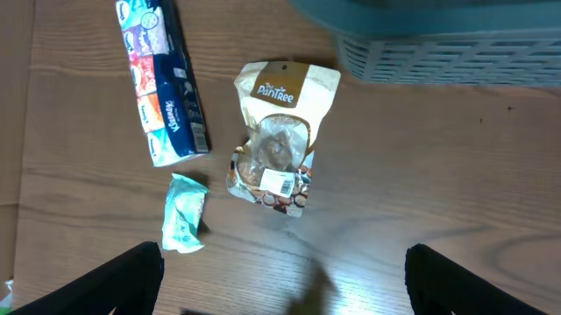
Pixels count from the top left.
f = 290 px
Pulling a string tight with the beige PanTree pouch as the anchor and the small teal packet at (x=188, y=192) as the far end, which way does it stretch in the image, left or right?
left
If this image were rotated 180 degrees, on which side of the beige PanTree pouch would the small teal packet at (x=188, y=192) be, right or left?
right
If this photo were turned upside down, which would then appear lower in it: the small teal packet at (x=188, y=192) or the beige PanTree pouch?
the beige PanTree pouch
